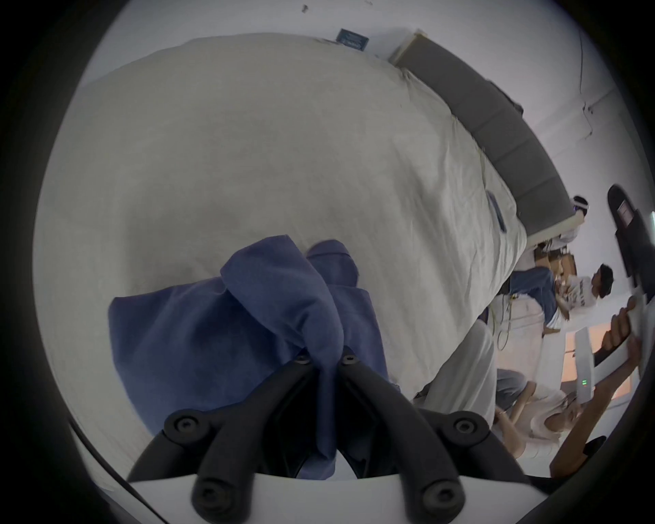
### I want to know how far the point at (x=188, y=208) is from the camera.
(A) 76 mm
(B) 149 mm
(B) 149 mm

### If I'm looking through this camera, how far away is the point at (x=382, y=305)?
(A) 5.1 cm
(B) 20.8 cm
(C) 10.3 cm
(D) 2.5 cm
(B) 20.8 cm

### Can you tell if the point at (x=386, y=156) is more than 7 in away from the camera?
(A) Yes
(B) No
(A) Yes

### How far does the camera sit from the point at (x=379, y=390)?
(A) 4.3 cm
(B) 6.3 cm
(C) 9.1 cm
(B) 6.3 cm

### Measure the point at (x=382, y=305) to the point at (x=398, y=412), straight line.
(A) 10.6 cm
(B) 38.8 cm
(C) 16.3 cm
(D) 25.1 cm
(C) 16.3 cm

